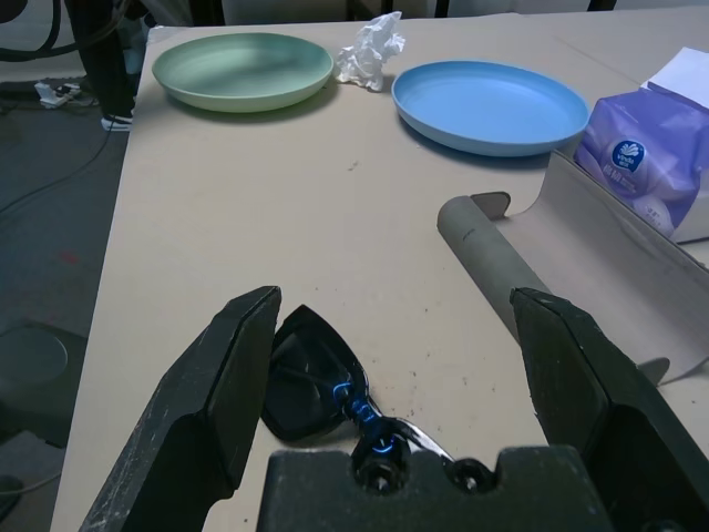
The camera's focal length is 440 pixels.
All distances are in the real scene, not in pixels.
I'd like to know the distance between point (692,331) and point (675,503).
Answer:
8.1 in
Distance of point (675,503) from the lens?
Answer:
2.6 in
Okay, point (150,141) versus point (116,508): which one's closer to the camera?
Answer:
point (116,508)
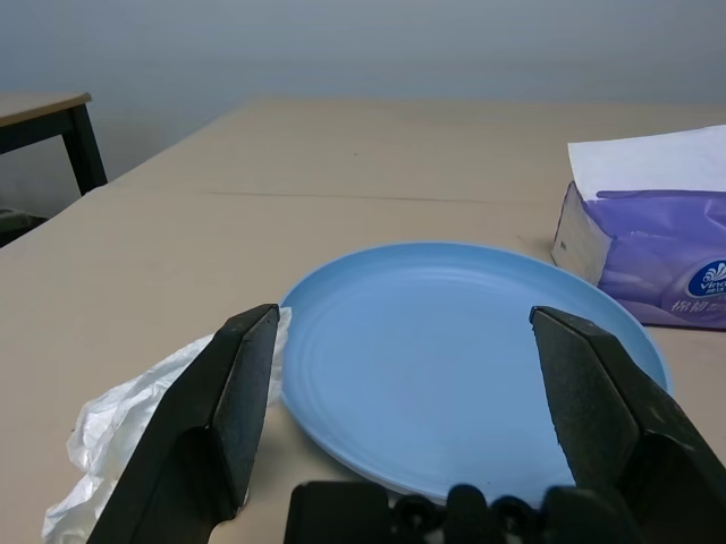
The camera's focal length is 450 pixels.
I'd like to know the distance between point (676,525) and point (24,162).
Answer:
85.8 in
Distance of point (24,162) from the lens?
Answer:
67.0 in
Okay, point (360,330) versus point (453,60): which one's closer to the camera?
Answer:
point (360,330)
